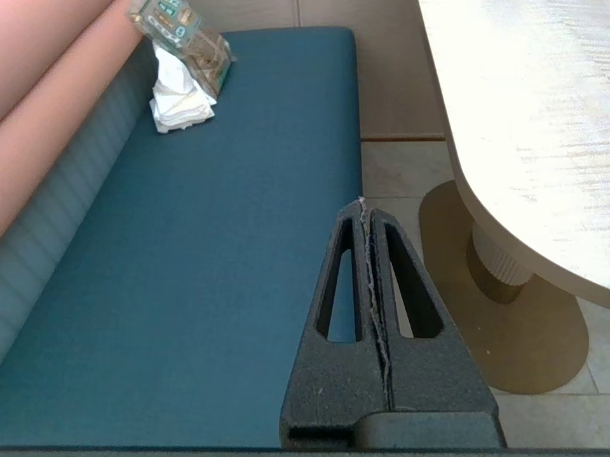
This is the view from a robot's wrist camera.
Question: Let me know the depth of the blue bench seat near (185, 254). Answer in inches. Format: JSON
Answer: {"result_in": 28.0}

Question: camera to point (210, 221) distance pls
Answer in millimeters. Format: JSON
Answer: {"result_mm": 758}

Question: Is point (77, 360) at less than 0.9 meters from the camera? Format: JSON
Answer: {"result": true}

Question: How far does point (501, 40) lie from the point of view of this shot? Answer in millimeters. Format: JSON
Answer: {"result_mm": 527}

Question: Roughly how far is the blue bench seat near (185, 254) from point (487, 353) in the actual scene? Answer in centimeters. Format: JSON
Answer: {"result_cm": 73.8}

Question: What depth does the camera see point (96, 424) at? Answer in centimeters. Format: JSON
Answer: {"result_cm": 53.8}

